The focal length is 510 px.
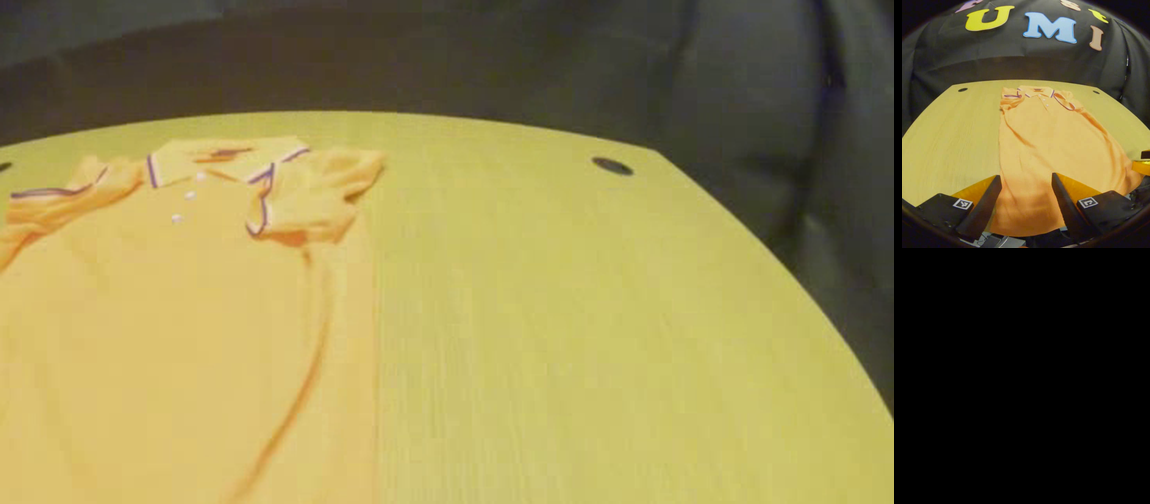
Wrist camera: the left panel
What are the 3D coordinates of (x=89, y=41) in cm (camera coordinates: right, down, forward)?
(-48.5, -42.3, 56.4)

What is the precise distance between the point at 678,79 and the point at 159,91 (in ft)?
2.558

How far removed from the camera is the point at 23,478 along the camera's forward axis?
0.463ft

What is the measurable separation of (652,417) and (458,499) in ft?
0.415

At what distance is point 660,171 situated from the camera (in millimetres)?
654

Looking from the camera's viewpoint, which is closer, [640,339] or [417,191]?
[640,339]

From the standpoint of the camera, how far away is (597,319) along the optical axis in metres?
0.315

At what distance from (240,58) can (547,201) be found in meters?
0.483

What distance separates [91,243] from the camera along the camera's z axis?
1.049ft

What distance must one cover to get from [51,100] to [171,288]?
24.90 inches

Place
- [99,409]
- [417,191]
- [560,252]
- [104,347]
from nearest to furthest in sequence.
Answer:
[99,409]
[104,347]
[560,252]
[417,191]

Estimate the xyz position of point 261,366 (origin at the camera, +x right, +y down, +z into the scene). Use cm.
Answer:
(-9.2, 6.4, 23.1)

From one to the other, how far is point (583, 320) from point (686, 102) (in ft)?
1.989

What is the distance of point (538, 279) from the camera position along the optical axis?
0.343 m

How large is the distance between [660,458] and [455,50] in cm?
63.6

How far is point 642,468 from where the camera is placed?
0.696ft

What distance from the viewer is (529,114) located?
0.730 m

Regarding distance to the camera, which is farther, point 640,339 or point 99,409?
point 640,339

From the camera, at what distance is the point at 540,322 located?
0.299 meters

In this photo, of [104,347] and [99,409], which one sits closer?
[99,409]

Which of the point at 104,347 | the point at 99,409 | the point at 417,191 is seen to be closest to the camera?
the point at 99,409

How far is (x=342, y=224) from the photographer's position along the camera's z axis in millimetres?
355

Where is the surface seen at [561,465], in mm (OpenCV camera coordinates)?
(58, 105, 207)
